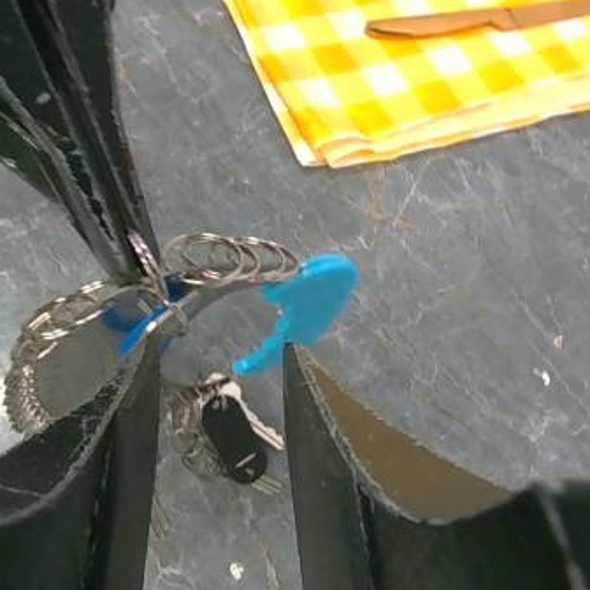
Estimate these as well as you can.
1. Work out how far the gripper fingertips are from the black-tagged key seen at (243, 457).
About 20.8 cm from the black-tagged key seen at (243, 457).
